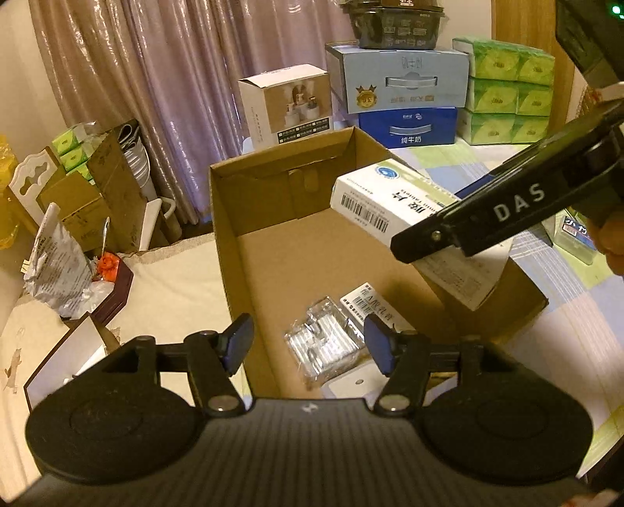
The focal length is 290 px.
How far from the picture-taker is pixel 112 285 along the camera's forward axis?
2.386 ft

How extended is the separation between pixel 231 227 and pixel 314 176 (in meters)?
0.144

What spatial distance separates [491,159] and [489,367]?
62.8cm

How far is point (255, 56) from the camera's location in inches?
48.08

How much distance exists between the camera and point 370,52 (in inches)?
17.39

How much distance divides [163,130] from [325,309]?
1.471 metres

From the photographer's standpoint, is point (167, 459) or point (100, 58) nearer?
point (167, 459)

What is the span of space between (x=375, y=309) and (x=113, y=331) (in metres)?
0.758

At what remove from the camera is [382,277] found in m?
0.362

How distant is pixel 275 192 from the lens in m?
0.418

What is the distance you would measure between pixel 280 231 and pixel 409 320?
235mm

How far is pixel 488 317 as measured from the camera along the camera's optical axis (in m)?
0.227

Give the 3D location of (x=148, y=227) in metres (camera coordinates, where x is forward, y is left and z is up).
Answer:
(1.066, 0.658, 0.099)

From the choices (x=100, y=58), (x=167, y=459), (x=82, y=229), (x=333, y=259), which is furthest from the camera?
(x=100, y=58)

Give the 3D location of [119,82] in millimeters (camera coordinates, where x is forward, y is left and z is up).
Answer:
(1084, 978, 874)

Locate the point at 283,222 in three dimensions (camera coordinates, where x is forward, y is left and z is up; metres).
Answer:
(0.460, 0.040, 0.046)

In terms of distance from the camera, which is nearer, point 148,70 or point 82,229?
point 82,229

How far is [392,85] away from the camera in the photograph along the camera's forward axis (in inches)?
19.31

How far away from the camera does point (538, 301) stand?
16.7 centimetres

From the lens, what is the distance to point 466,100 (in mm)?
522

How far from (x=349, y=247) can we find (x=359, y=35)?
1.378ft

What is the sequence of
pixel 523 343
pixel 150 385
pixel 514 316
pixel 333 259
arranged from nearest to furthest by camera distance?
pixel 150 385, pixel 514 316, pixel 523 343, pixel 333 259

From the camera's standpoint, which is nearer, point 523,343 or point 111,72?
point 523,343
